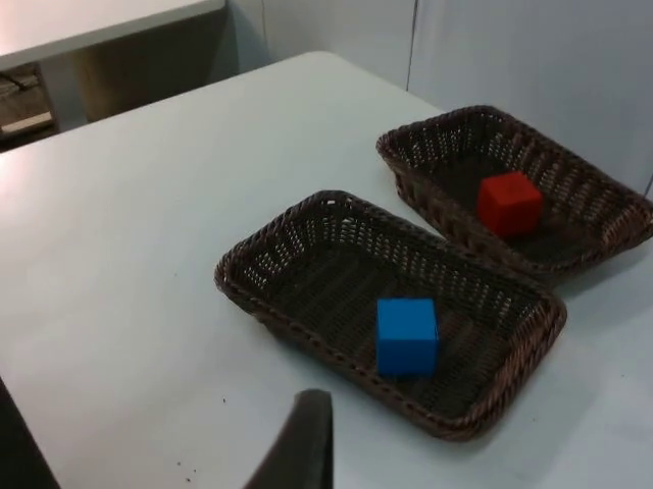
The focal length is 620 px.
I'd like to know the width of the blue cube seen at [406, 325]. Give it in m. Tell me briefly.
0.051 m
0.1 m wide hole, the red cube seen at [508, 199] pass or not
Write 1 for yes and 0 for no.
1
ok so the red cube seen at [508, 199] and the blue cube seen at [406, 325], which one is further away from the camera in this shot
Answer in a sentence.
The red cube is more distant.
